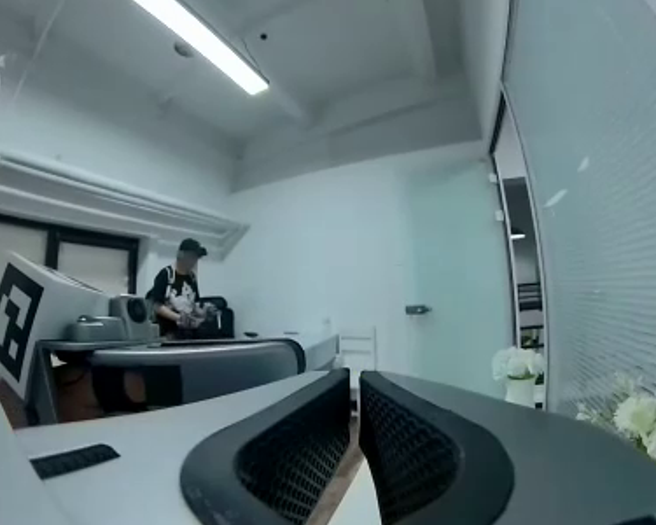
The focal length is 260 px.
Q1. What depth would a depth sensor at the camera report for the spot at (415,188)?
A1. 7 feet.

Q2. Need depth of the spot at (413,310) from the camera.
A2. 7 feet.

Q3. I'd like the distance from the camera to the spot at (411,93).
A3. 8 feet.

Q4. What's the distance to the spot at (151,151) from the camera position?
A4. 8 feet.

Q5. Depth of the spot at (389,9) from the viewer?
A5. 5 feet.

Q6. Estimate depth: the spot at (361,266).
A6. 8 feet.

